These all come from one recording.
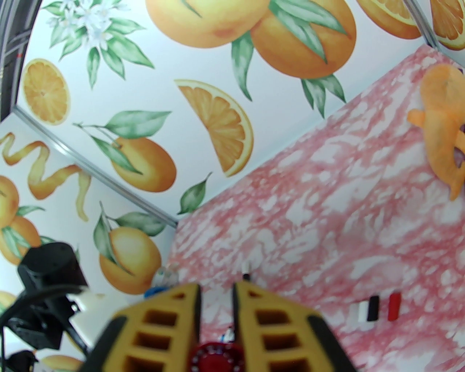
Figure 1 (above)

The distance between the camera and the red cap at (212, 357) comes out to 5.3 cm.
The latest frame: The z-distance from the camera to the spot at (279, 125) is 65.9 cm.
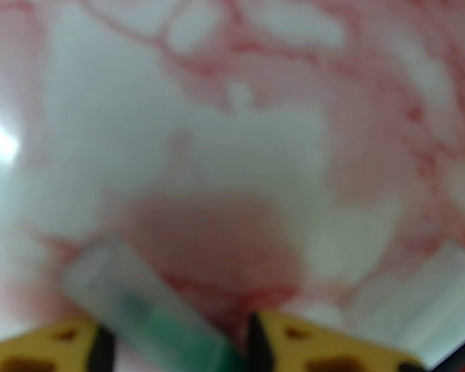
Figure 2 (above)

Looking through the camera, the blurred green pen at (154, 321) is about 8.5 cm away.
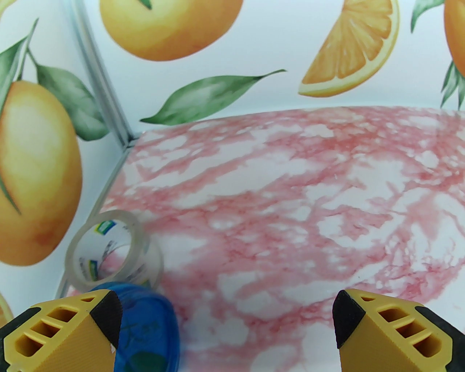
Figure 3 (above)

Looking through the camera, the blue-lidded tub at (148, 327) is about 15.5 cm away.
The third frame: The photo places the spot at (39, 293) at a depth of 24.9 cm.
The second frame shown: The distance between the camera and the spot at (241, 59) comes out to 7.4 cm.
